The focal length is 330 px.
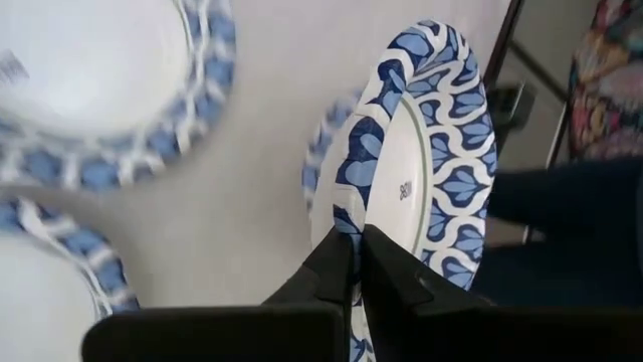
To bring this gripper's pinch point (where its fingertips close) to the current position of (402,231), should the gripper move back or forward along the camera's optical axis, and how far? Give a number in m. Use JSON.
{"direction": "forward", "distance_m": 0.069}

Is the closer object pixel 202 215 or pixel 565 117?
pixel 202 215

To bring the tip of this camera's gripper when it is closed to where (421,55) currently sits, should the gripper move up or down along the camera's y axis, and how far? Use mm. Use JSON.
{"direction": "up", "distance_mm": 65}

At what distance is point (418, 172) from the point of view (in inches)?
7.24

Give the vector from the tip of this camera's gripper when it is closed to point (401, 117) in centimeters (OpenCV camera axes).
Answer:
(2.9, -5.4, 5.8)

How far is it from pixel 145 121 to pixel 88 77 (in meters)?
0.039

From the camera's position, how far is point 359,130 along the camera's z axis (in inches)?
3.86

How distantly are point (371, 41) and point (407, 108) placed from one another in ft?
0.580

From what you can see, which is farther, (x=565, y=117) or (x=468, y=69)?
(x=565, y=117)

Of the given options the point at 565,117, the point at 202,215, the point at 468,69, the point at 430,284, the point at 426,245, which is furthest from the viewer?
the point at 565,117

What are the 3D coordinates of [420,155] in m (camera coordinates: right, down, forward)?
(0.054, -0.016, 0.183)

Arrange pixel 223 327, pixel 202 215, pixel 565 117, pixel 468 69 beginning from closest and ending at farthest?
pixel 223 327 → pixel 468 69 → pixel 202 215 → pixel 565 117

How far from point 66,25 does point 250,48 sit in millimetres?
115

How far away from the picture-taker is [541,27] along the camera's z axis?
1915 millimetres

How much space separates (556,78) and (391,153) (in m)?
2.425

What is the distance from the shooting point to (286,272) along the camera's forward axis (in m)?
0.271

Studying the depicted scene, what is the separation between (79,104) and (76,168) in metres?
0.038

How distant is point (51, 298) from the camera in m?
0.192

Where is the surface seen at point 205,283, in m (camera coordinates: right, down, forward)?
(-0.087, 0.072, 0.237)

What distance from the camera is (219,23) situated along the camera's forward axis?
22.3 cm

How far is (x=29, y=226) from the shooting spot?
18.4 centimetres

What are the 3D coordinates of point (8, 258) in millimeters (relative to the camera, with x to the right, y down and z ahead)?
(-180, 42, 183)

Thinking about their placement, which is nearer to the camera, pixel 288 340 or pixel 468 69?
pixel 288 340

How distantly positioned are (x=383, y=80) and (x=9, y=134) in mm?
193

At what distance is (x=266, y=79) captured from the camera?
26.2 cm

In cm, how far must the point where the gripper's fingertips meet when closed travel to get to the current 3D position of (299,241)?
17.5

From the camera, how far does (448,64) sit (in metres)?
0.147
